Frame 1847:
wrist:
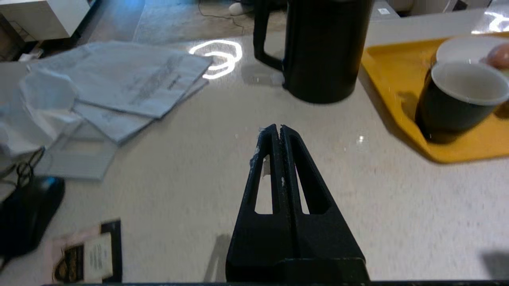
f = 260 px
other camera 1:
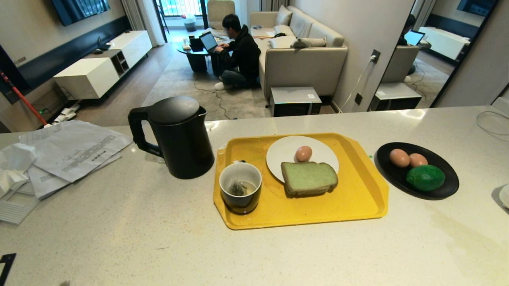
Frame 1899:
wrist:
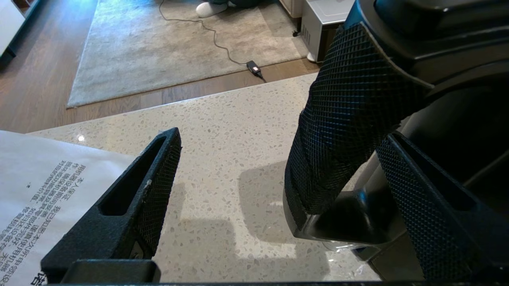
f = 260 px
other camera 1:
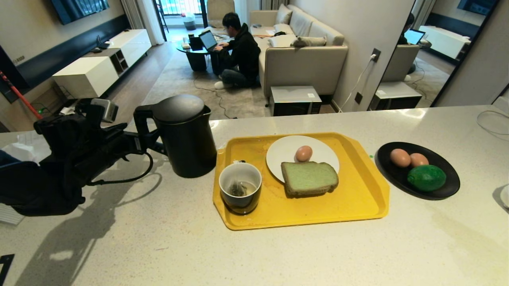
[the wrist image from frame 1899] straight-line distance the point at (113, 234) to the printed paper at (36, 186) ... 24.6 cm.
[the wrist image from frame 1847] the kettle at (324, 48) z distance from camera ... 39.4 cm.
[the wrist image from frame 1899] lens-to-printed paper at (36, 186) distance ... 24.7 cm.
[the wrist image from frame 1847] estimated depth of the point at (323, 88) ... 44.5 cm.
